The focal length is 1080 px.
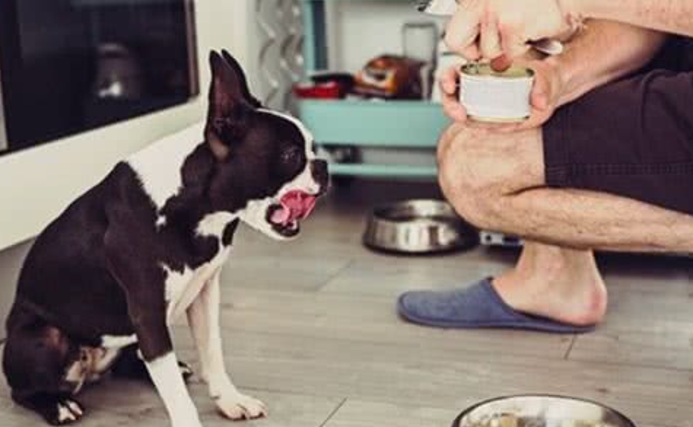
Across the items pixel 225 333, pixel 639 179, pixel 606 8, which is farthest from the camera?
pixel 225 333

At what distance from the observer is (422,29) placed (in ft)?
8.57

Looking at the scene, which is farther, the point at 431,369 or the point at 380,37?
the point at 380,37

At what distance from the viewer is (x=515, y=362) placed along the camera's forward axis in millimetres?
1697

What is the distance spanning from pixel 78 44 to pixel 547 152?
996 millimetres

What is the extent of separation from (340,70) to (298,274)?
84 centimetres

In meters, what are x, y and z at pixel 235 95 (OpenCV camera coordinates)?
(-0.13, -0.14, 1.28)

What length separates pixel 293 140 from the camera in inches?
51.8

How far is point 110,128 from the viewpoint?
1997 millimetres

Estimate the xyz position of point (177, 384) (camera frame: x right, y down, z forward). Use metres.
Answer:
(-0.21, 0.21, 1.35)

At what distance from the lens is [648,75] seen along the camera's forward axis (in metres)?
1.66

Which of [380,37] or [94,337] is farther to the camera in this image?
[380,37]

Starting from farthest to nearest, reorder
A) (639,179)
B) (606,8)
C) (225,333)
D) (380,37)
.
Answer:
(380,37) > (225,333) > (639,179) > (606,8)

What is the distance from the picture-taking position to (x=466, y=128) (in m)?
1.70

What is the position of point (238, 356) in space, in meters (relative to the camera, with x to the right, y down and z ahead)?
(-0.17, 0.23, 1.76)

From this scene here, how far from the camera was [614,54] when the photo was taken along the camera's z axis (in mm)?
1698

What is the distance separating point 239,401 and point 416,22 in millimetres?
1383

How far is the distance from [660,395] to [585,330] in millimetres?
270

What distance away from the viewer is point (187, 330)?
188 cm

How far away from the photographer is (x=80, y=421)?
1.52 metres

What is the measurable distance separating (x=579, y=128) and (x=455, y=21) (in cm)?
40

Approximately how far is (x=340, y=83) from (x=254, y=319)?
0.80m

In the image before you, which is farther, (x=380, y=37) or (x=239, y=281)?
(x=380, y=37)
